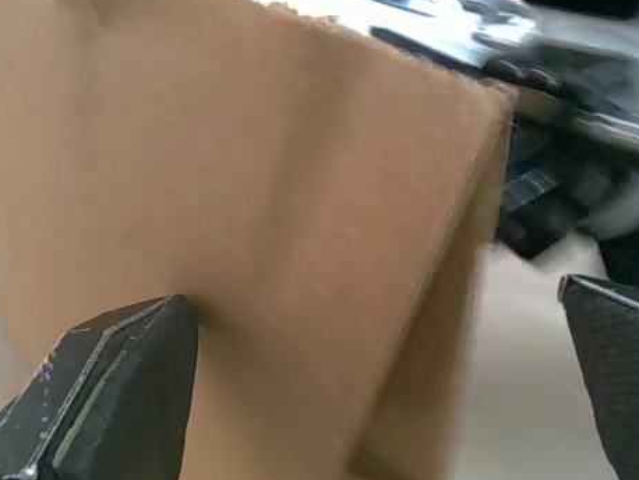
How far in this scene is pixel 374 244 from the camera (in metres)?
0.077

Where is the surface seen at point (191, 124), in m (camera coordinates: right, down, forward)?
(-0.021, -0.019, 0.092)

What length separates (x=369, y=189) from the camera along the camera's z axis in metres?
0.077

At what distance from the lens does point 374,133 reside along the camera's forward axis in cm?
7.5

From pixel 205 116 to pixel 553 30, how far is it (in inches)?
4.13

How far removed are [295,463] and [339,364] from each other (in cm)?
2.1

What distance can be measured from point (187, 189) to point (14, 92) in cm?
5.3

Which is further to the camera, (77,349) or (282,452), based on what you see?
(282,452)

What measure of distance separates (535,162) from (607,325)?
0.208 ft

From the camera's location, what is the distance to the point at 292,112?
3.22 inches

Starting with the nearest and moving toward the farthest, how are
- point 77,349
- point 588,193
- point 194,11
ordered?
point 77,349, point 194,11, point 588,193

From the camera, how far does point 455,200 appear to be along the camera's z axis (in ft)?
0.238

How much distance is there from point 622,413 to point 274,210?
0.195 ft

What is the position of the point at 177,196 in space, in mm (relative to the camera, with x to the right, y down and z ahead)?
(-24, -7, 95)

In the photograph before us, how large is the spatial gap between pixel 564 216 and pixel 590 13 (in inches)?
2.05

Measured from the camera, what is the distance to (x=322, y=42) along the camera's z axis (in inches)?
3.04

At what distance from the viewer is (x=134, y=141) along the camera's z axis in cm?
9.8

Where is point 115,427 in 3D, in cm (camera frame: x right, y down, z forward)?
(-2.3, 2.1, 6.1)

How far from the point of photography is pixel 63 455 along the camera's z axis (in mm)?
55

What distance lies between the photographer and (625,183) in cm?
13.4

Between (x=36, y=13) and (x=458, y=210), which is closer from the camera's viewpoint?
(x=458, y=210)

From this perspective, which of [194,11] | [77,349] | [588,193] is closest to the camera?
[77,349]

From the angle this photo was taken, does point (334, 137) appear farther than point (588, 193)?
No
